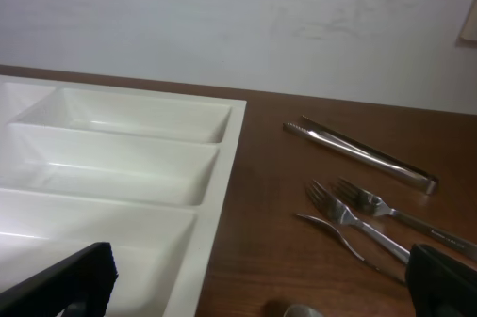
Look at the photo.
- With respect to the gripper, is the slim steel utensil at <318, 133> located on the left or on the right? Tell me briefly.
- Should be right.
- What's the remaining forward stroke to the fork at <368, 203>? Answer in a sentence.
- The fork at <368, 203> is 214 millimeters ahead.
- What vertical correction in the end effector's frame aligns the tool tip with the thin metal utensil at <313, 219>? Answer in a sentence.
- Move the gripper 134 millimeters down.
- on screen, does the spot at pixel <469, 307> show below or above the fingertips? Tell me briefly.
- The spot at pixel <469, 307> appears below the fingertips in the photo.
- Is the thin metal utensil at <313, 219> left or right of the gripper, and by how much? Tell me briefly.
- 58 millimeters to the right, roughly.
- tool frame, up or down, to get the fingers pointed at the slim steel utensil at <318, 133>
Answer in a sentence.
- You'd move down.
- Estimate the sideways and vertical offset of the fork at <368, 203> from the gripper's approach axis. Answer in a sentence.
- Move the gripper 123 millimeters to the right and 130 millimeters down.
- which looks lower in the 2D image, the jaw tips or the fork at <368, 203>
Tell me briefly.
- The jaw tips are lower in the 2D image.
